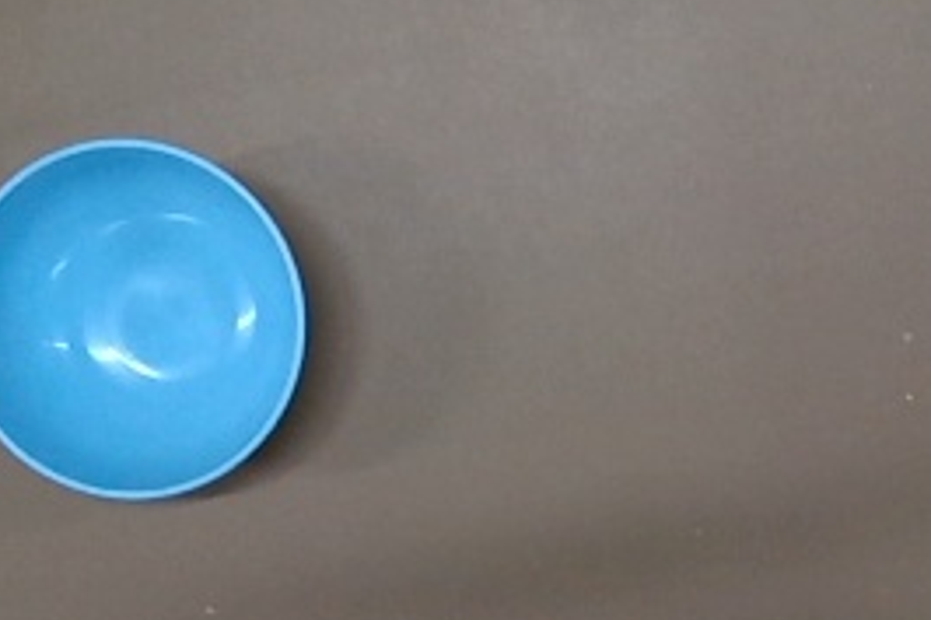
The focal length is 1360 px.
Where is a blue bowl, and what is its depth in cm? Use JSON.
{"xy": [127, 288], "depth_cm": 54.7}
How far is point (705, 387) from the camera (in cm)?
55.5
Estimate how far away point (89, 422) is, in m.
0.542
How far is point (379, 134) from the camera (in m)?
0.550
